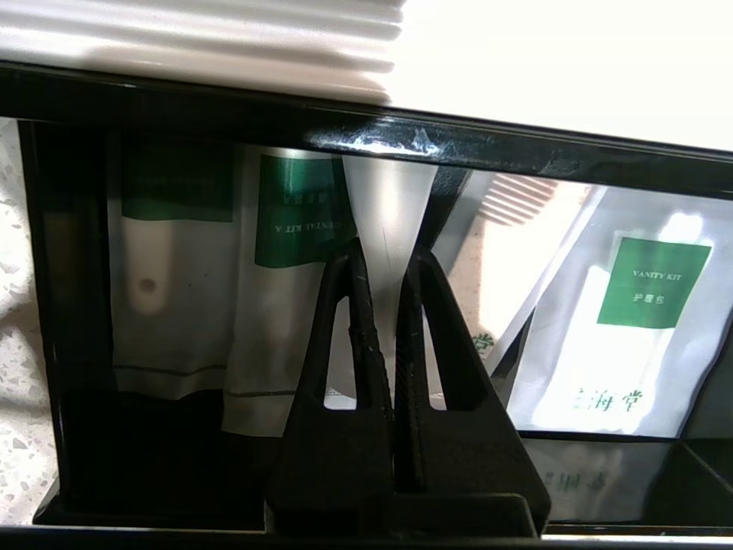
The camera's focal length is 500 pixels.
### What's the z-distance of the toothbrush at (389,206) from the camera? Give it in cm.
11.0 cm

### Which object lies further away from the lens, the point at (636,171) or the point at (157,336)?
the point at (157,336)

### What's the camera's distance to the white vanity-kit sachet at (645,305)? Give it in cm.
15.7 cm

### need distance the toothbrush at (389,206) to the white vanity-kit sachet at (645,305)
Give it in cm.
9.7 cm

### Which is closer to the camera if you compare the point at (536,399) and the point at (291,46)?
the point at (291,46)

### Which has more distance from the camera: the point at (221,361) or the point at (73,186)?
the point at (221,361)

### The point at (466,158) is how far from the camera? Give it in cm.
8.7 cm

